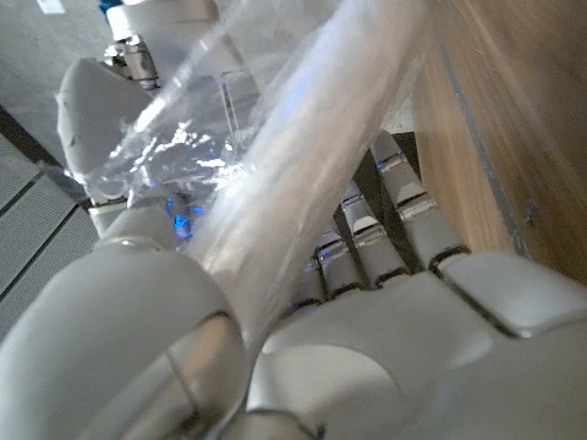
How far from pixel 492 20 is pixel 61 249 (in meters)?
1.641

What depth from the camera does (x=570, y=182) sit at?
178 mm

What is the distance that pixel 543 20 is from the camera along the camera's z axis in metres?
0.212

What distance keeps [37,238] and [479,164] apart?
1.613 m

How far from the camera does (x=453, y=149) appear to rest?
42.1cm

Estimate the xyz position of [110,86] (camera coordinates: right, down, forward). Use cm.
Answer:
(-9.2, -6.2, 14.5)

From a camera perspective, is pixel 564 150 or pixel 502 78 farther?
pixel 502 78

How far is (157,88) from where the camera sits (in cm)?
16.5

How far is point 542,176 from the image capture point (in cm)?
20.7

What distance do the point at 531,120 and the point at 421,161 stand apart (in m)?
0.455

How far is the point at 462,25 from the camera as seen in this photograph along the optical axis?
39.5cm

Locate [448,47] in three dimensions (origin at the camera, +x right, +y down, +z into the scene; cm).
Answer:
(26.9, -27.5, 46.6)

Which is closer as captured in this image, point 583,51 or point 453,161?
point 583,51

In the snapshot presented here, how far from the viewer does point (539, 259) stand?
20.8 centimetres

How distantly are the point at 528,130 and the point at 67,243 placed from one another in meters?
1.659

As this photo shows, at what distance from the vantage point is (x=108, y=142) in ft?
0.480

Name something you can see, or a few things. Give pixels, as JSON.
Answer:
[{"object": "roll", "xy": [287, 183]}]

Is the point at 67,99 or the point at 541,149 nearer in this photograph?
the point at 67,99
